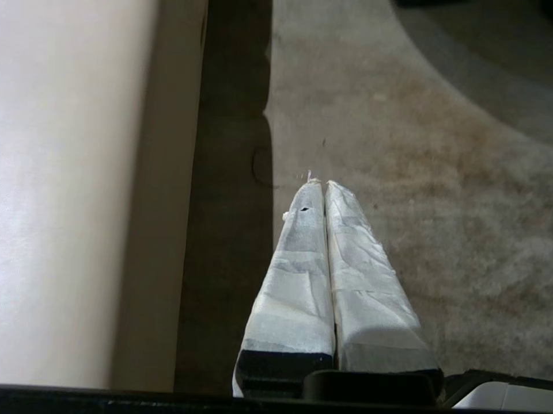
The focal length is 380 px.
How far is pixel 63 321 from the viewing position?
0.23m

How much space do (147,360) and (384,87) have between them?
716 millimetres

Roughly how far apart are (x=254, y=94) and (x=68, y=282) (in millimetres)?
635

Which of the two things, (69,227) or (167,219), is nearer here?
(69,227)

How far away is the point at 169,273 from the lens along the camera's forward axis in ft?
1.34

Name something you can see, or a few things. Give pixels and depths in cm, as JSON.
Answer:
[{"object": "sofa", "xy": [33, 172], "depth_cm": 25.1}]

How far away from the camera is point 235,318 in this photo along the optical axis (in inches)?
25.19

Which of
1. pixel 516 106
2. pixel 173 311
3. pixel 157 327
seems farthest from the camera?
pixel 516 106

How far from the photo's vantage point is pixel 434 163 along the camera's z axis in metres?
0.75

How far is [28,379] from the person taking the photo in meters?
0.21

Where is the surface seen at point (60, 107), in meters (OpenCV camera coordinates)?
(-0.154, -0.071, 0.270)

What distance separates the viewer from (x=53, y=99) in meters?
0.27

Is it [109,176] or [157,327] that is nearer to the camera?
[109,176]

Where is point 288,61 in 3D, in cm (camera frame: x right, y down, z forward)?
(2.6, -32.2, 82.5)

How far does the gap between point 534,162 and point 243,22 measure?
2.307 ft

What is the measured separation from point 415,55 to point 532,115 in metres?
0.29

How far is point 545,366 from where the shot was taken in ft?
2.04

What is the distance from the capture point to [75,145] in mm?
263
